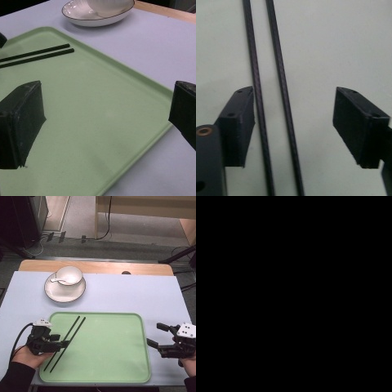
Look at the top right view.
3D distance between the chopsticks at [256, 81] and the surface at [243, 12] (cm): 6.7
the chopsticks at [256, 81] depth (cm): 14.1
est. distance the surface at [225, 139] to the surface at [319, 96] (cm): 10.8
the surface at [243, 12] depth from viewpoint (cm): 15.5
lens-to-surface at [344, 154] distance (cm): 15.6
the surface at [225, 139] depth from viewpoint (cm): 7.1
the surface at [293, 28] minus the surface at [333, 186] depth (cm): 3.2
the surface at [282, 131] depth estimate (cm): 13.8
